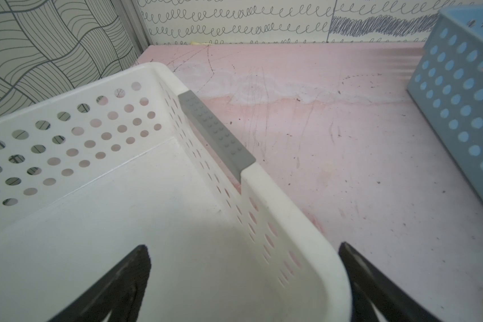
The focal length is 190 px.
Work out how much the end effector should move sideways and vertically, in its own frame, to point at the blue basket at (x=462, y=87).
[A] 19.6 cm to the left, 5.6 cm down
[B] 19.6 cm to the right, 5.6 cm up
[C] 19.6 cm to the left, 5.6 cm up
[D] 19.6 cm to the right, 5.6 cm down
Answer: B
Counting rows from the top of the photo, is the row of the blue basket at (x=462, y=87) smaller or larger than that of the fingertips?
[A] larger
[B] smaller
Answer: B
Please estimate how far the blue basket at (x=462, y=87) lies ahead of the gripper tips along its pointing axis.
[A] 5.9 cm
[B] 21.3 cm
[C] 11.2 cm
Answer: C
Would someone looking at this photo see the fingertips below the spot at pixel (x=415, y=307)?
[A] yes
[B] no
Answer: B
